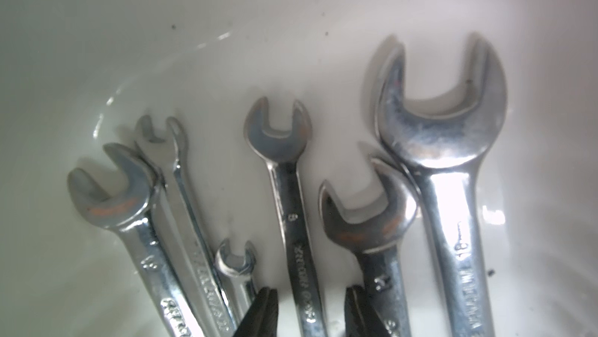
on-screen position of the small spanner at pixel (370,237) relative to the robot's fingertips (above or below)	above
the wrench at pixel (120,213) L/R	left
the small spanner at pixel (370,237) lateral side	right
